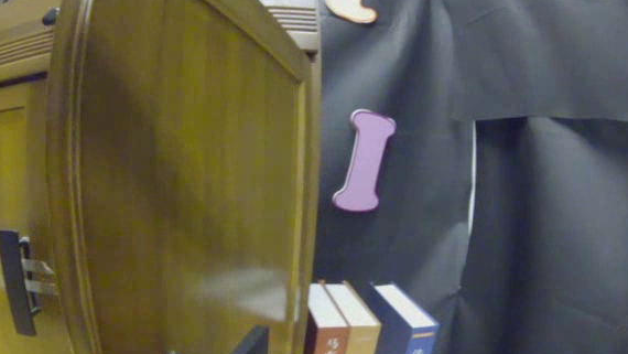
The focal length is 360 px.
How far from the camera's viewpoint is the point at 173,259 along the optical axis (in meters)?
0.139

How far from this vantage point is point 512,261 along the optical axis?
2.523ft

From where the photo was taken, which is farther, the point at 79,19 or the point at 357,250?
the point at 357,250

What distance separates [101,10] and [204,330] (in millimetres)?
175

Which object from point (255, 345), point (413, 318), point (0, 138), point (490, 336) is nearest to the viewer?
point (255, 345)

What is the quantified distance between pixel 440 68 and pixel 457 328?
92.8cm

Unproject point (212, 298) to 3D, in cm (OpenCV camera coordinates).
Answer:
(-5.4, 7.3, 17.4)

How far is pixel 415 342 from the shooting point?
395 millimetres

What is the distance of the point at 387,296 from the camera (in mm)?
506

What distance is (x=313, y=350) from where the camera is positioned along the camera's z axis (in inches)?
15.39

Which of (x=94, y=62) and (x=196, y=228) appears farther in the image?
(x=196, y=228)

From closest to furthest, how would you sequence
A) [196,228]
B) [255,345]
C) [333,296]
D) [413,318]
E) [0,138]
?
[255,345] < [196,228] < [0,138] < [413,318] < [333,296]

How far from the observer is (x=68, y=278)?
87 mm

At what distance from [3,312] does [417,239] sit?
105.3cm

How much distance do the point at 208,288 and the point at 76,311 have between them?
3.46 inches

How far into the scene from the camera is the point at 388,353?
1.433 feet

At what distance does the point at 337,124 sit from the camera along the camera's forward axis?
101.0 centimetres

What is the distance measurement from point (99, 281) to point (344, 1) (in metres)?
1.163

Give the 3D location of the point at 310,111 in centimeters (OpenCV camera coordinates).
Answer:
(-0.2, -7.4, 34.8)

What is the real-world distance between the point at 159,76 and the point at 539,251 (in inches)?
31.79

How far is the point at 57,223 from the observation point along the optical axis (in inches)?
3.41

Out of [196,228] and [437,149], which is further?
[437,149]

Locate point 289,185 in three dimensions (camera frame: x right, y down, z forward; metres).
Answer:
(-0.022, 0.009, 0.317)
